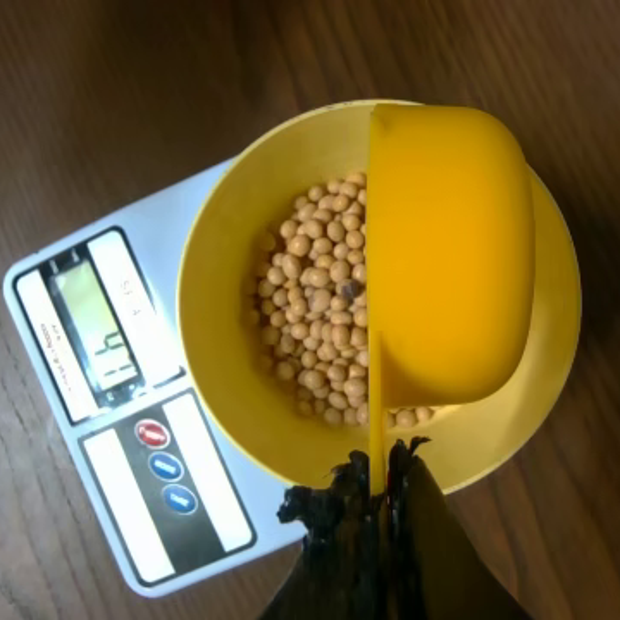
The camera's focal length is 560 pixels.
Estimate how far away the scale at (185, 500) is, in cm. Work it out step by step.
True size ≈ 15.1 cm
Edge pixels: (110, 215), (253, 558)
Size in pixels = √((253 - 110)² + (558 - 215)²) = 372 px
Distance from the camera = focal length · true size / size in pixels = 560 · 15.1 / 372 = 22.7 cm
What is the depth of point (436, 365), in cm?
9.8
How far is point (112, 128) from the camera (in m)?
0.249
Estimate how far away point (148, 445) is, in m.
0.226
